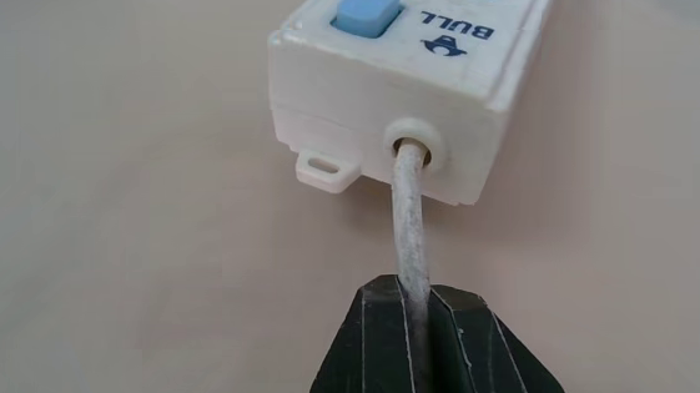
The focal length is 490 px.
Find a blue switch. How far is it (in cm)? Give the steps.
Pixel: (369, 6)
Opposite edges: (341, 1), (393, 19)
Span in the image = √((393 - 341)² + (19 - 1)²) = 55 px
Actual span ≈ 1.3 cm
Depth = focal length · actual span / span in the image = 490 · 1.3 / 55 = 11.6 cm
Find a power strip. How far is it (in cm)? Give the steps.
Pixel: (413, 44)
Opposite edges: (270, 77), (523, 77)
Span in the image = 523 - 270 = 253 px
Actual span ≈ 6.0 cm
Depth = focal length · actual span / span in the image = 490 · 6.0 / 253 = 11.6 cm
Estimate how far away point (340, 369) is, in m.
0.066
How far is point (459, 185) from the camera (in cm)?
12.1
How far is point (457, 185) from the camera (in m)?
0.121
